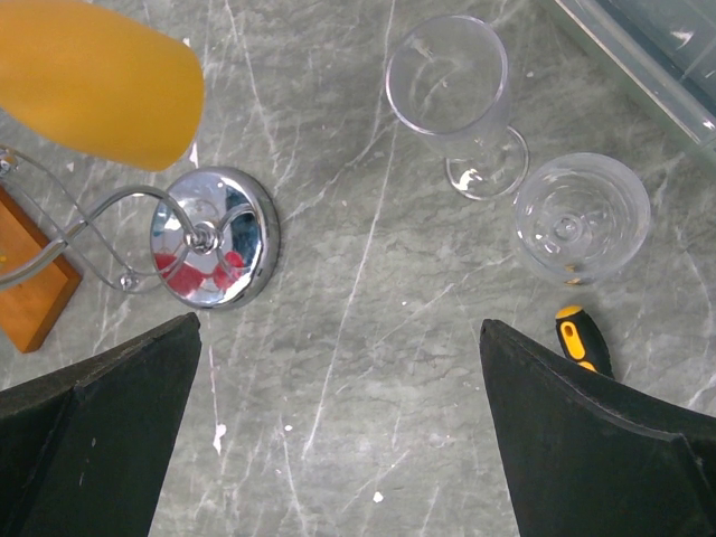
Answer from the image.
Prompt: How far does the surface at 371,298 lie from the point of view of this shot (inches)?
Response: It's 17.6 inches away.

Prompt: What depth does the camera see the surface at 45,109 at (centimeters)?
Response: Depth: 23.2 centimeters.

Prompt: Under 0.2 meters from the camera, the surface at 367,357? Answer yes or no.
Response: No

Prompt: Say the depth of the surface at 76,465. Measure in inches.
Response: Maybe 3.3 inches.

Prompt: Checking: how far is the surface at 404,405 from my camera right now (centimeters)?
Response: It's about 43.9 centimeters away.

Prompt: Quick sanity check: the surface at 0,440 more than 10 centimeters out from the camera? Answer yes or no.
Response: No

